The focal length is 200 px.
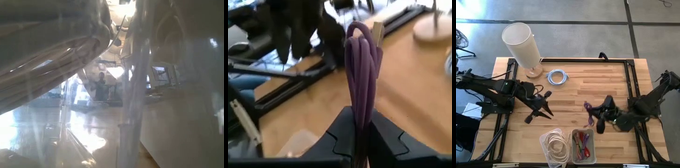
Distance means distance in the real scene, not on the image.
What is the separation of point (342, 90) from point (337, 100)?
0.042 meters

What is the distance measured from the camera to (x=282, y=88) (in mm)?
723

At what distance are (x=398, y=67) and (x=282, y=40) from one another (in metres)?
0.415

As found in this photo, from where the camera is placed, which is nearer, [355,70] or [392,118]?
[355,70]

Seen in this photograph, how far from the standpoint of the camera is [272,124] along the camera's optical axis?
2.085 feet

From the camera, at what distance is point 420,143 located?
0.216 ft

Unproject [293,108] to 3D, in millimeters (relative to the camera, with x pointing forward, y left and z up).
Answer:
(650, 153, -79)

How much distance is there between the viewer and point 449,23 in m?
0.594

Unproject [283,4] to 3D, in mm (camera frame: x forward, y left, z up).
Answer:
(267, 78, 109)

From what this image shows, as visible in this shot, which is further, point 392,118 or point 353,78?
point 392,118

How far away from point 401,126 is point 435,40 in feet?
0.961

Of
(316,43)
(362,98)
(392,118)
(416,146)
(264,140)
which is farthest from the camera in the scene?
(316,43)

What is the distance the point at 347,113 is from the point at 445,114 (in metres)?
0.419

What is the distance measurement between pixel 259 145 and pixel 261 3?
17.90 inches

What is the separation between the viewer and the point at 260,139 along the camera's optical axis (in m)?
0.606

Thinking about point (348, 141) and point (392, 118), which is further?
point (392, 118)

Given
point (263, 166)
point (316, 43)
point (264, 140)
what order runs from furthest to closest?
point (316, 43), point (264, 140), point (263, 166)

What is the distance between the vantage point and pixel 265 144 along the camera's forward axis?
584mm

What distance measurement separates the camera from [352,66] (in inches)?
3.55

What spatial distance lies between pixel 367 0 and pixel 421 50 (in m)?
2.505

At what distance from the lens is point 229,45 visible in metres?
1.097

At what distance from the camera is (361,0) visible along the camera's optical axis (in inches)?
120.44

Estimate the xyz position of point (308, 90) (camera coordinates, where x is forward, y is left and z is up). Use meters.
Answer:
(0.688, 0.111, -0.022)
